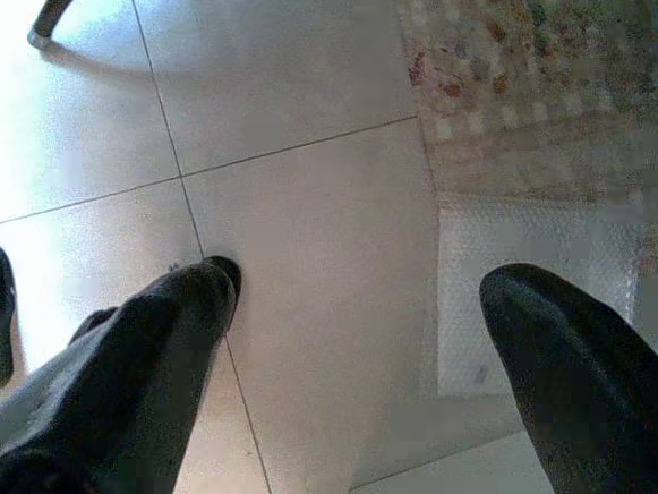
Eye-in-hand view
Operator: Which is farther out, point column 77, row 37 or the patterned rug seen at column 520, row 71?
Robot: the patterned rug seen at column 520, row 71
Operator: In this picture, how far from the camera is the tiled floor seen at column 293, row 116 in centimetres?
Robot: approximately 61.5 cm
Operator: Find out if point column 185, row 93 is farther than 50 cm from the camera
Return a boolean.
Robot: true
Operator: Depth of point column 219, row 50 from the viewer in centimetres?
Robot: approximately 59.5 cm
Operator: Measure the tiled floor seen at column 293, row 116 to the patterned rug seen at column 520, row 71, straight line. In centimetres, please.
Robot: approximately 33.4 cm
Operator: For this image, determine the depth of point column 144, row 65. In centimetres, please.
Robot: approximately 58.3 cm
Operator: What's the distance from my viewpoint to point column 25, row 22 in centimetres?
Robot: approximately 56.0 cm
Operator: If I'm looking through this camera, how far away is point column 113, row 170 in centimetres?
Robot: approximately 58.8 cm
